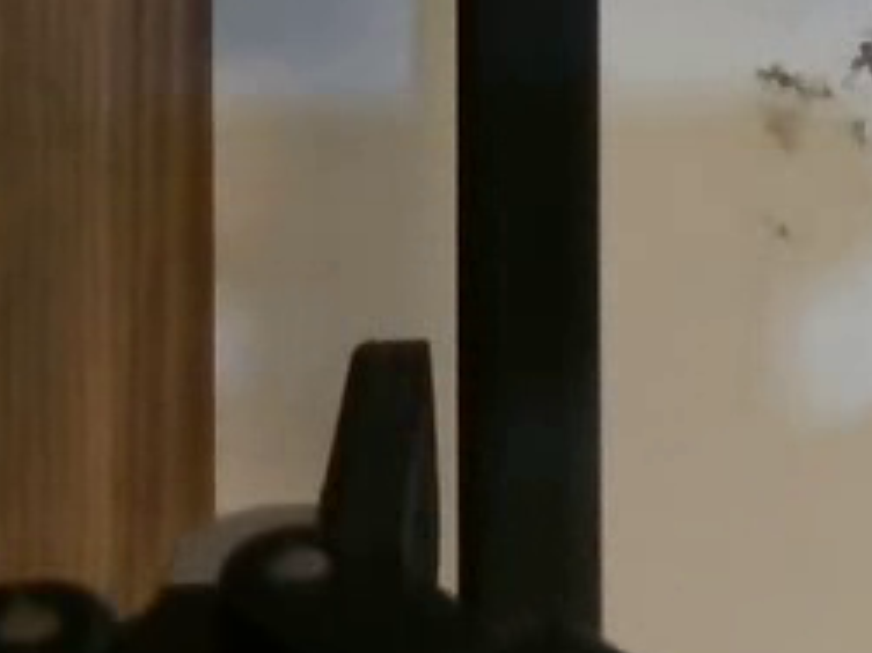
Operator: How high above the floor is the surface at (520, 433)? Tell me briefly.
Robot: Its height is 7.4 cm.
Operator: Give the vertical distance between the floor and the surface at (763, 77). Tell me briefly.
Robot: Its height is 0.0 cm.
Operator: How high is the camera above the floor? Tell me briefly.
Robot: The camera is at 28.3 cm.
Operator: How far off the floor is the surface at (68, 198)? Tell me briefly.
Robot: Its height is 7.0 cm.
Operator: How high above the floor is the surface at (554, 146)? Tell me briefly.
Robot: Its height is 7.2 cm.
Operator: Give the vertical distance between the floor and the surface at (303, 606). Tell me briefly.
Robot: It's 16.1 cm up.
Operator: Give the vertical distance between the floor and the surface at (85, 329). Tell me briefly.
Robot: Its height is 6.3 cm.
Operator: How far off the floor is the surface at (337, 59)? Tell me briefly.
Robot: Its height is 0.0 cm.
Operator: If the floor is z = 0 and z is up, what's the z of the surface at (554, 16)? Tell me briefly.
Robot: Its height is 7.2 cm.
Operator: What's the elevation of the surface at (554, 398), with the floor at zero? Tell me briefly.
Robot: Its height is 7.4 cm.
